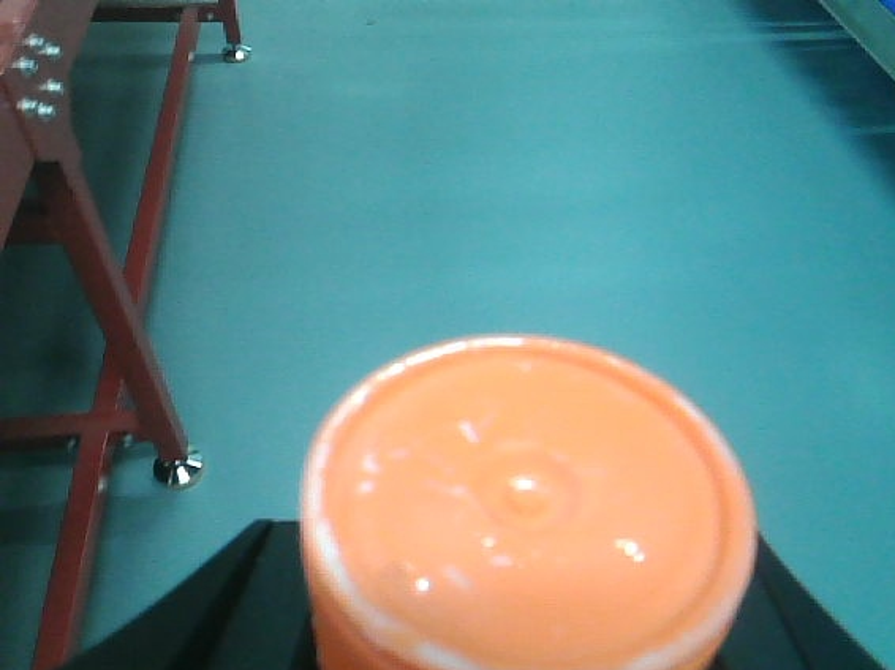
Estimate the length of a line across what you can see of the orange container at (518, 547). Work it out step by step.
True span ≈ 5.1 cm
Edge pixels: (302, 547), (753, 547)
Apparent span = 753 − 302 = 451 px
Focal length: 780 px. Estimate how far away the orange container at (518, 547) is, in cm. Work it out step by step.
Depth = focal length × true span ÷ apparent span = 780 × 5.1 ÷ 451 = 8.8 cm
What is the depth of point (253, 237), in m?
1.623
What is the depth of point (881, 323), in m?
1.632
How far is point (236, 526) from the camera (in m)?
1.226
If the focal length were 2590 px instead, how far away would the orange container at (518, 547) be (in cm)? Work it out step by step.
Depth = focal length × true span ÷ apparent span = 2590 × 5.1 ÷ 451 = 29.3 cm
